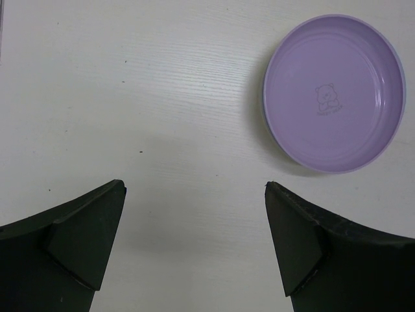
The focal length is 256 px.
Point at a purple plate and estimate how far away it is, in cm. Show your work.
Position in the image: (334, 91)
Edges: (303, 165), (364, 23)
Size in pixels = √((364 − 303)² + (165 − 23)²) = 155 px
Physical size ≈ 19.4 cm
Distance from the camera = focal length × physical size / size in pixels = 256 × 19.4 / 155 = 32.0 cm
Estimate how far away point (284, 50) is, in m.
0.319
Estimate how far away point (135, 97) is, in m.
0.342
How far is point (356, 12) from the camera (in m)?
0.352
